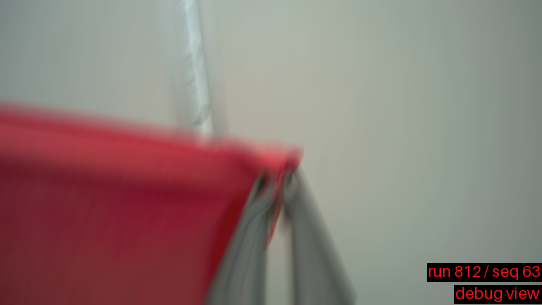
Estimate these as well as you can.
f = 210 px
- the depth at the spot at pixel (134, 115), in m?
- Estimated at 0.364 m.
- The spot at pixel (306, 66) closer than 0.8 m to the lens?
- Yep.
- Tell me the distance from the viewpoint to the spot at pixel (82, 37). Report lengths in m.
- Maybe 0.346 m.
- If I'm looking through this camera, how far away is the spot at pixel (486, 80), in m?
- Looks like 0.389 m.
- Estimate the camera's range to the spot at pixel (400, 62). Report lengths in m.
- About 0.380 m.
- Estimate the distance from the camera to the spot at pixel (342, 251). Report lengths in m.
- Roughly 0.416 m from the viewpoint.
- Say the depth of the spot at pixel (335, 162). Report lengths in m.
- Maybe 0.396 m.
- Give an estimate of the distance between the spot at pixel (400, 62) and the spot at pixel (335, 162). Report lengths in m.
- It's about 0.221 m.
